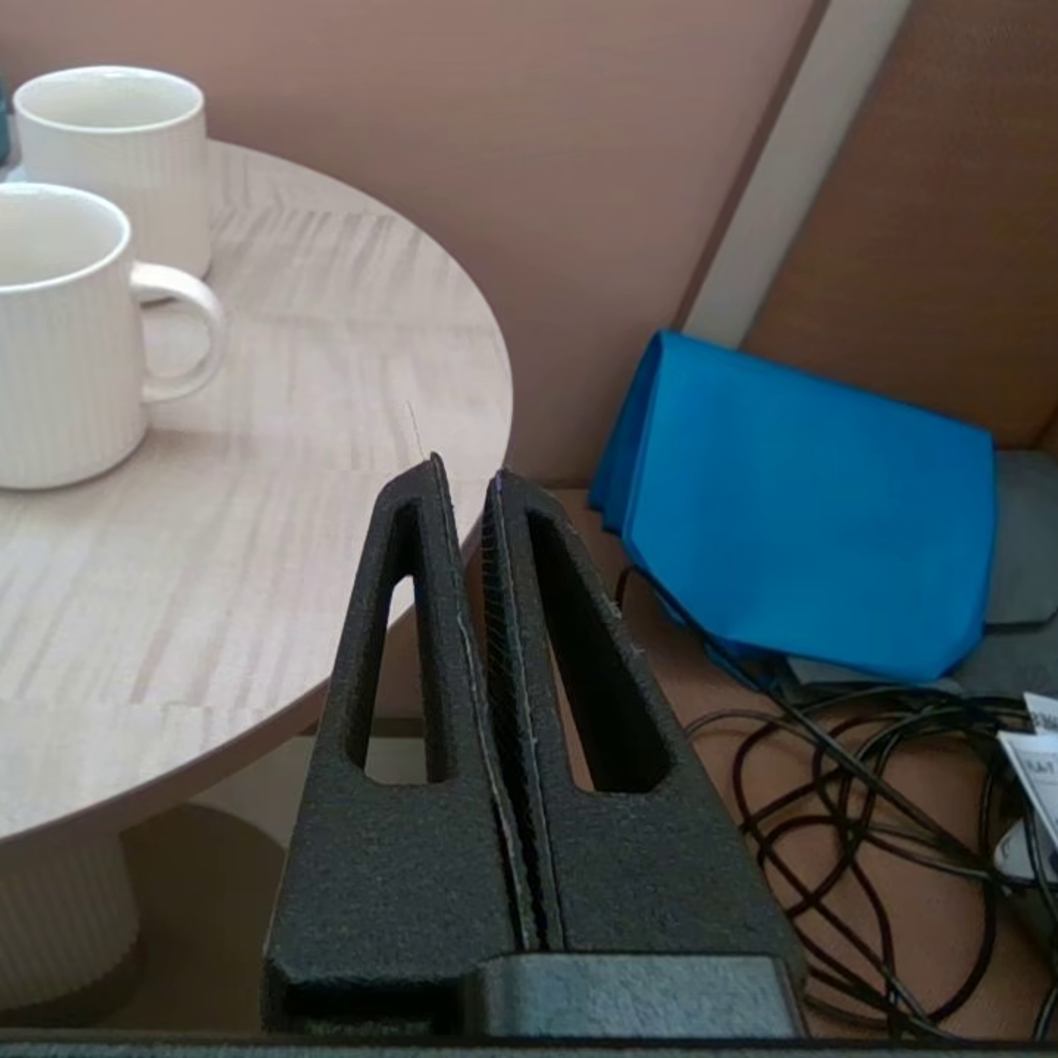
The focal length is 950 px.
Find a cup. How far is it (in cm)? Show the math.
Pixel: (108, 156)
Edge pixels: (27, 176), (206, 168)
Span in the image = √((206 - 27)² + (176 - 168)²) = 179 px
Physical span ≈ 8.9 cm
Depth = focal length × physical span / span in the image = 950 × 8.9 / 179 = 47.2 cm
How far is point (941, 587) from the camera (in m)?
0.68
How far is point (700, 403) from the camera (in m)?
0.71
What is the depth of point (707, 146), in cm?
72.0
